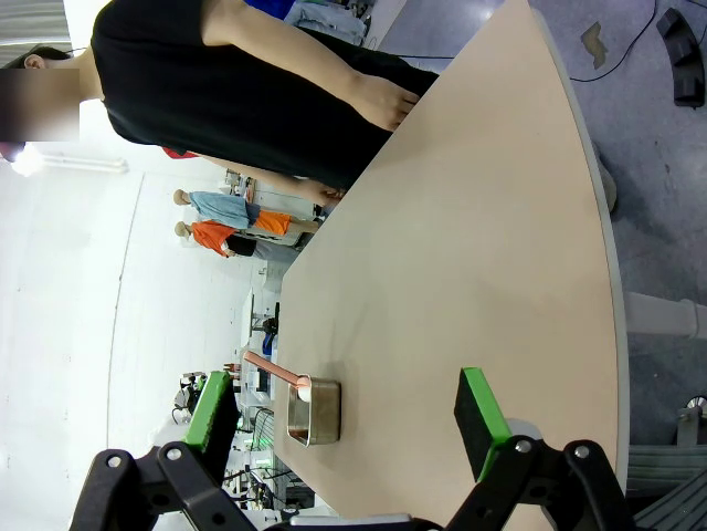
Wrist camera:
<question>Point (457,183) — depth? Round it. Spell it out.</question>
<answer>sixteen inches</answer>
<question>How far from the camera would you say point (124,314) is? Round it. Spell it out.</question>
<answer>one hundred seventy-one inches</answer>
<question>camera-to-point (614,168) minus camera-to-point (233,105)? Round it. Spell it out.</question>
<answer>eighteen inches</answer>
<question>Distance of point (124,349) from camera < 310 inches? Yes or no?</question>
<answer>yes</answer>
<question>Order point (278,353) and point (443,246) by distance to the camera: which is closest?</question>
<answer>point (443,246)</answer>
